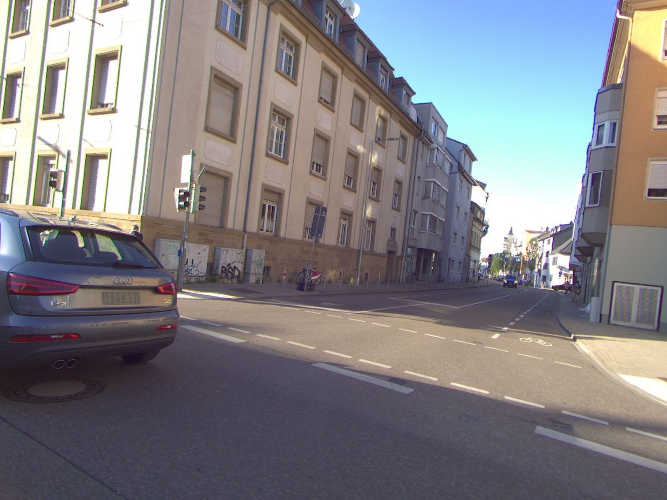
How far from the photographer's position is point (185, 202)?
39.7ft

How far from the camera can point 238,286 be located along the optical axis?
15.7 m

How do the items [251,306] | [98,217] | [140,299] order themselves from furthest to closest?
[98,217] > [251,306] > [140,299]

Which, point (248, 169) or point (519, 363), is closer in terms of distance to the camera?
point (519, 363)

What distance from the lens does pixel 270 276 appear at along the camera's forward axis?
1856cm

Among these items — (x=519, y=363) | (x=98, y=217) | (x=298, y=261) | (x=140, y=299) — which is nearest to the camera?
(x=140, y=299)

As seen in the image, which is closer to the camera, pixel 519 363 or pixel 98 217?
pixel 519 363

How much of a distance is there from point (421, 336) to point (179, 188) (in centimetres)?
957

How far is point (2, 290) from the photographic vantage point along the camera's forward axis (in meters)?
3.34

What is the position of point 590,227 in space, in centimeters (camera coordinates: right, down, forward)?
(1252, -105, 1964)

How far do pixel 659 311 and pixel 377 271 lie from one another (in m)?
15.7

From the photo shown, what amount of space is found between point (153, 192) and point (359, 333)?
8.66m

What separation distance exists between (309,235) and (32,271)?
1841 cm

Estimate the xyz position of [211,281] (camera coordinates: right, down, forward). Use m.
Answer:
(-4.53, 1.12, 15.52)

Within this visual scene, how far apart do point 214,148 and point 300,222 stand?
597cm

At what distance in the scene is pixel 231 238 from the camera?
16.4 metres

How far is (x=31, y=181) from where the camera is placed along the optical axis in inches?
663

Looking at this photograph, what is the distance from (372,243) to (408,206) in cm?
605

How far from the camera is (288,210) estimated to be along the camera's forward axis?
763 inches

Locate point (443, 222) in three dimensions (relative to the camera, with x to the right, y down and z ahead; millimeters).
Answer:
(10393, -2489, 38360)

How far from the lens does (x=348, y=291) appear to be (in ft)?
66.7

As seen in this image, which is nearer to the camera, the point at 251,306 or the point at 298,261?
the point at 251,306

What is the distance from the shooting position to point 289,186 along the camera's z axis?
63.4 ft
